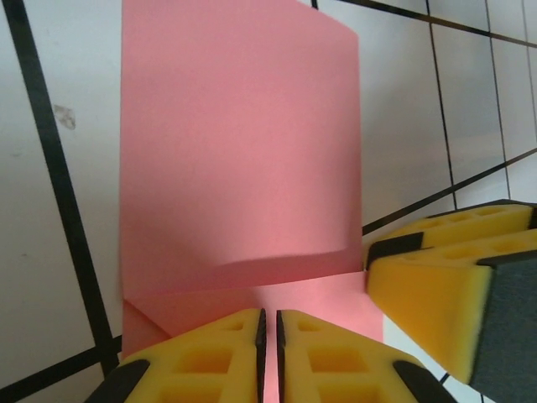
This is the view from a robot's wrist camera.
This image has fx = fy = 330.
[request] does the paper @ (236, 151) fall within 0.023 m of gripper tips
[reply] nope
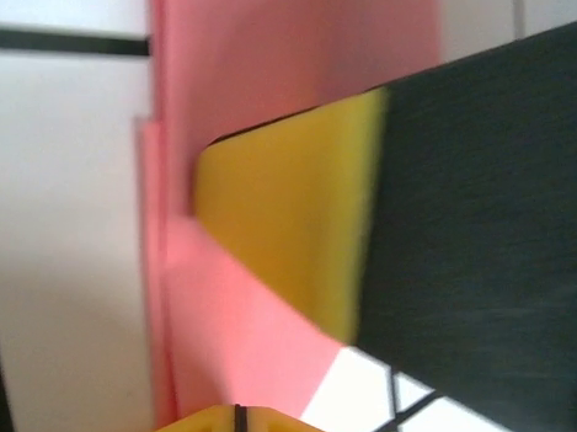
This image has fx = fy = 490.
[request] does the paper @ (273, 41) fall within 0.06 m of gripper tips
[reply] nope
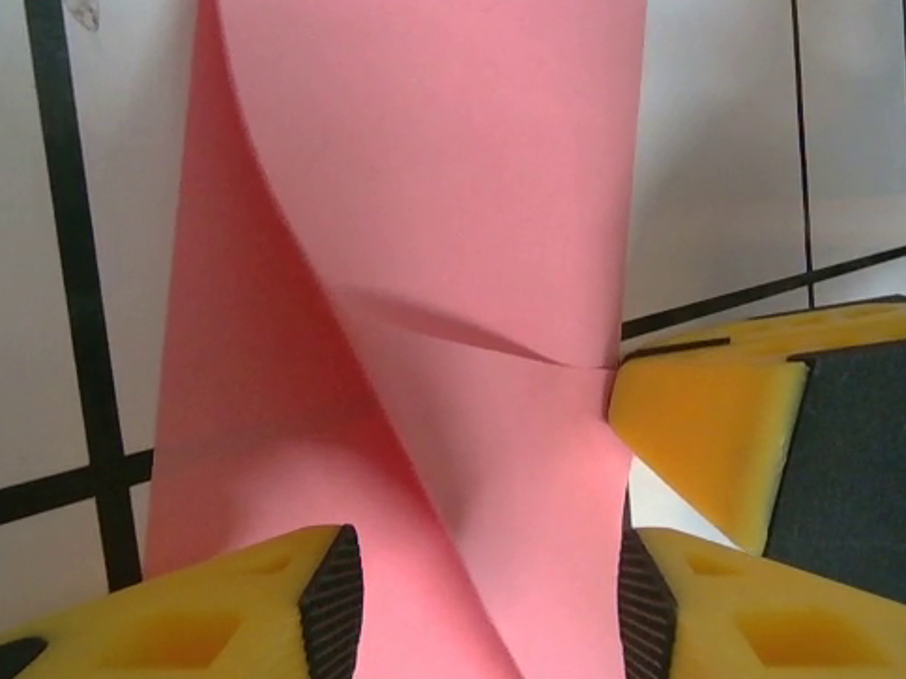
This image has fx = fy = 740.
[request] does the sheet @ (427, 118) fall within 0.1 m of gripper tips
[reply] yep
